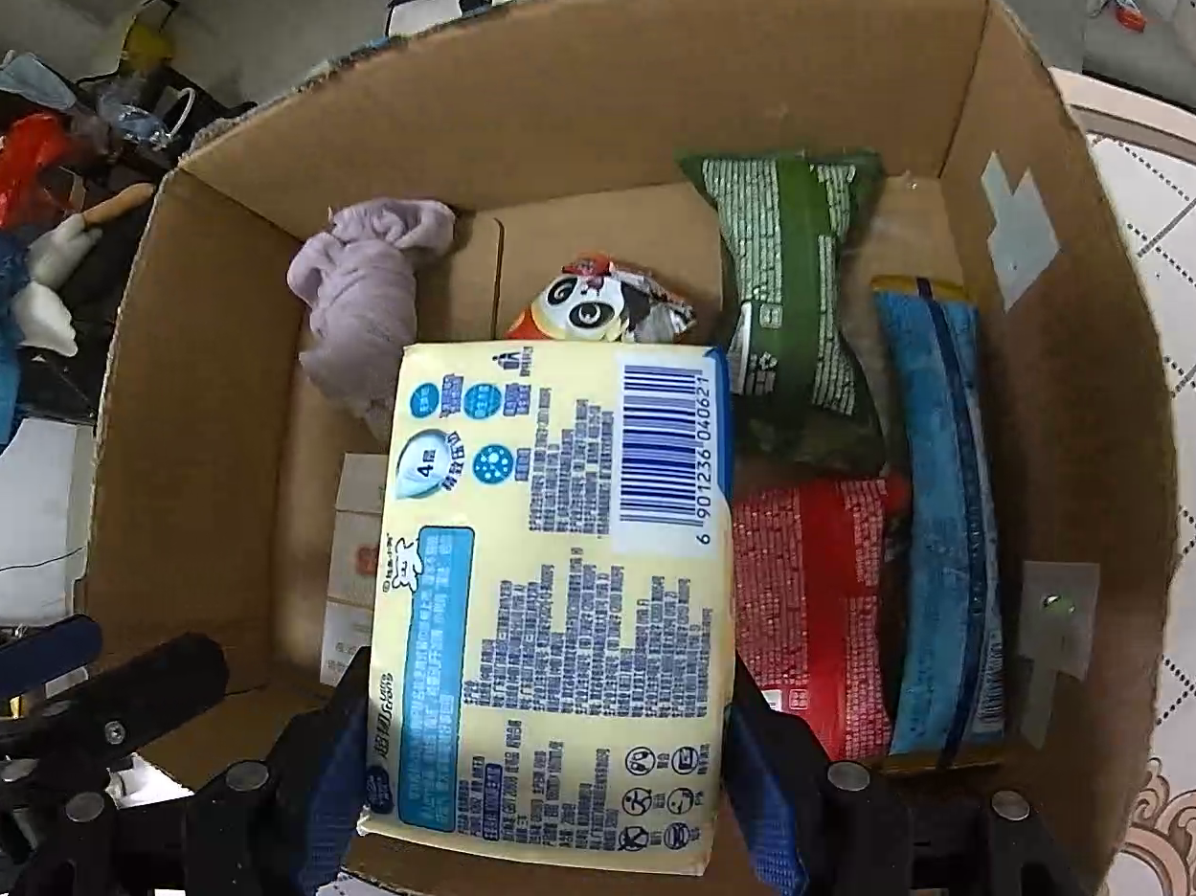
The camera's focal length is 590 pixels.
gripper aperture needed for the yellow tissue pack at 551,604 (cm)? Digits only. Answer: 6.1
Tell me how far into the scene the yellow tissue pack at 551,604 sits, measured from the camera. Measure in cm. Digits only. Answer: 9.5
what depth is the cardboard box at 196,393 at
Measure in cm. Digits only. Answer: 23.6
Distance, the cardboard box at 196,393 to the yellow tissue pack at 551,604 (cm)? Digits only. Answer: 22.5
